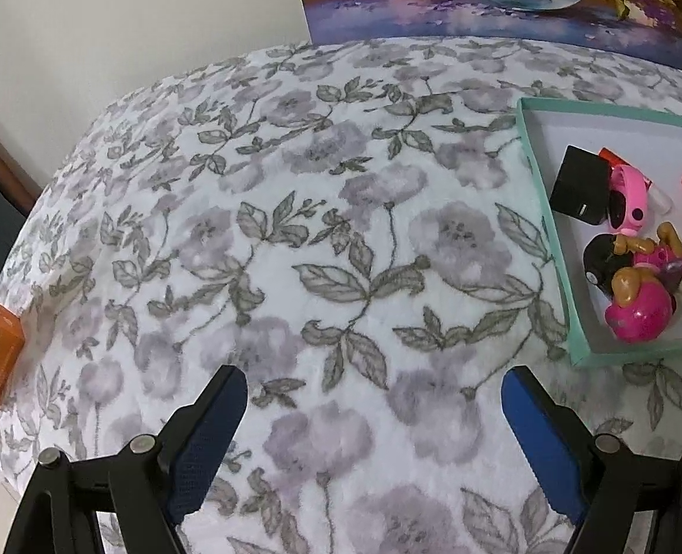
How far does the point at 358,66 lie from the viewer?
394mm

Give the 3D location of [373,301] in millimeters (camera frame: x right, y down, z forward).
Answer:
(21, 17, 237)

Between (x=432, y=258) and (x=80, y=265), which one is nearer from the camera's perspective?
(x=432, y=258)

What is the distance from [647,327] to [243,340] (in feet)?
0.822

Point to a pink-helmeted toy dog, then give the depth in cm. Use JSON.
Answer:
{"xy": [640, 303], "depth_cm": 13.4}

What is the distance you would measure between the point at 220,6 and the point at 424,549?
0.704 metres

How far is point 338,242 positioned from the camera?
26.7 cm

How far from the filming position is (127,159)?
430 mm

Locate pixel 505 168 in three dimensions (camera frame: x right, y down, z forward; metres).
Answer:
(0.134, -0.089, 0.265)

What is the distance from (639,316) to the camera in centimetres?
13.5

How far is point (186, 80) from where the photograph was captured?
1.696ft

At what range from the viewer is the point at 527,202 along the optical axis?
0.245 metres

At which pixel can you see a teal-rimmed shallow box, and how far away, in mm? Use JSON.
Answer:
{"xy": [547, 220], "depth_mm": 218}

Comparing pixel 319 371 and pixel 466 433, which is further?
pixel 319 371

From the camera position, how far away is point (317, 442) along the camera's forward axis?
0.656ft

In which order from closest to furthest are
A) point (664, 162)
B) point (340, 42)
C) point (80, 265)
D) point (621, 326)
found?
point (621, 326)
point (664, 162)
point (80, 265)
point (340, 42)

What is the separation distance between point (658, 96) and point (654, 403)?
14.56 inches

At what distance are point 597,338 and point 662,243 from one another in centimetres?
7.4

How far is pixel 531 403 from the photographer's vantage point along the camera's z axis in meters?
0.086
